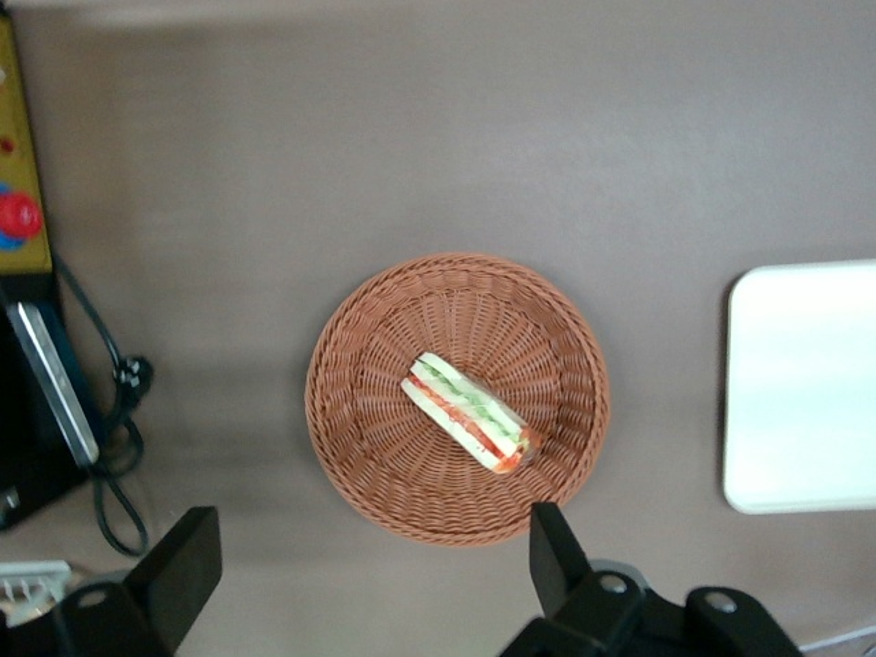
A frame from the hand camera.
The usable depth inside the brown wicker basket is 4 centimeters.
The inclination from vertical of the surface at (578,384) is 31°.
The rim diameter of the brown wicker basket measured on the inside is 27 centimeters.
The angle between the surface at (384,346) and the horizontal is 4°.
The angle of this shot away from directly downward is 8°.
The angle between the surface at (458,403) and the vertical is 37°.
